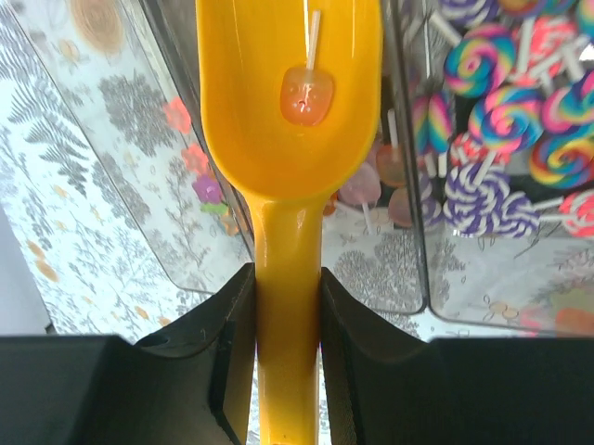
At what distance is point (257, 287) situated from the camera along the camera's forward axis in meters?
0.123

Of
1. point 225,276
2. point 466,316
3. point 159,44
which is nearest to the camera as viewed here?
point 159,44

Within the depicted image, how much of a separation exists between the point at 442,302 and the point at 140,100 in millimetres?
235

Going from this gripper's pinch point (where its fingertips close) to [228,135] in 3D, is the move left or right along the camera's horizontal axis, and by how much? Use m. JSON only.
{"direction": "left", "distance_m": 0.020}

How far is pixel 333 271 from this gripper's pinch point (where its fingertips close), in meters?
0.112

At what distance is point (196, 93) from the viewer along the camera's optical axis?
214 millimetres

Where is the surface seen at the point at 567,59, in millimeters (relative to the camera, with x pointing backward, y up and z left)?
(-128, 59, -99)

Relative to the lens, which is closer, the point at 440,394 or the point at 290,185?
the point at 440,394

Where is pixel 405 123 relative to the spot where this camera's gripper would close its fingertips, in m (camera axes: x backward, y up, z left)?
(-0.015, 0.064, -0.054)

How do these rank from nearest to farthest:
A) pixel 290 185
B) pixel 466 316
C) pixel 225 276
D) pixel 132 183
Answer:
pixel 290 185
pixel 466 316
pixel 132 183
pixel 225 276

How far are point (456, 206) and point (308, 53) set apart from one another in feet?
0.334

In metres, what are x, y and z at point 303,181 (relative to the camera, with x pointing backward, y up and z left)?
(-0.120, 0.015, -0.005)

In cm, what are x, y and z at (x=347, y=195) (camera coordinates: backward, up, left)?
(-20.7, 1.8, -3.3)

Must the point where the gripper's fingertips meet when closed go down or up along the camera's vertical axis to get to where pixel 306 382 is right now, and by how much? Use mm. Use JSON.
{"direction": "down", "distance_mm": 36}

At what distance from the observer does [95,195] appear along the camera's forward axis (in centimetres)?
32.6

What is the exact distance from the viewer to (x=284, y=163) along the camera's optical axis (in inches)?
5.04

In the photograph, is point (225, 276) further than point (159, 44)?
Yes

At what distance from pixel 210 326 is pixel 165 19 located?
0.182 meters

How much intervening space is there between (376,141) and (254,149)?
7.3 centimetres

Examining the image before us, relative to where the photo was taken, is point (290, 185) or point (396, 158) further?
point (396, 158)

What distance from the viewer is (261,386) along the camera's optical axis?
0.127 meters

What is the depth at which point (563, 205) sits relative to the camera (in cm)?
16.1

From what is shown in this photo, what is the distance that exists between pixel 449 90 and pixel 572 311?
14.1cm

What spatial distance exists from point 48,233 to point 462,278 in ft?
1.402

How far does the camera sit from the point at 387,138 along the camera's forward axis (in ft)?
0.568

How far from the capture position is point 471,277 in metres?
0.211

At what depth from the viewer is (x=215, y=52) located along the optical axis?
12.0cm
